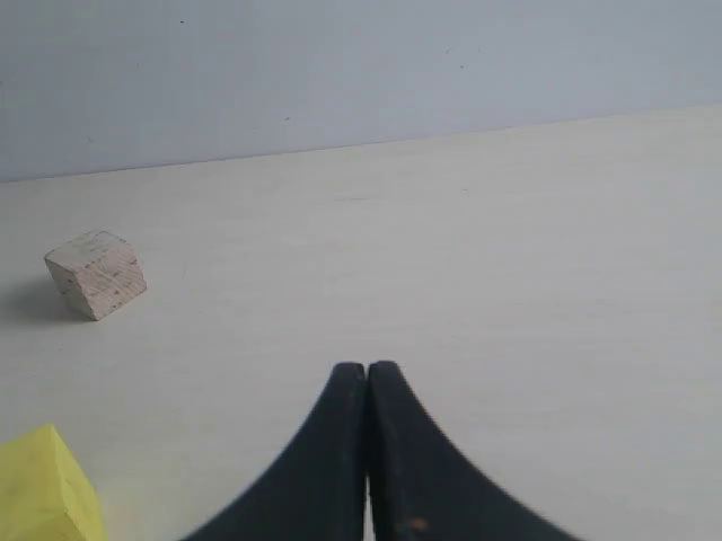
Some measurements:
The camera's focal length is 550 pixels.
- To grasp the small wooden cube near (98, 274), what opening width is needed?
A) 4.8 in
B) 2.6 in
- B) 2.6 in
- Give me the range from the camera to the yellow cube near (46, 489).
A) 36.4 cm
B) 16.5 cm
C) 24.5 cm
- C) 24.5 cm
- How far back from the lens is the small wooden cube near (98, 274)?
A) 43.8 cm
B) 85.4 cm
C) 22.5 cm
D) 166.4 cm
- A) 43.8 cm
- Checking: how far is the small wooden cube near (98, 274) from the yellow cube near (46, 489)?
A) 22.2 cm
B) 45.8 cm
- A) 22.2 cm
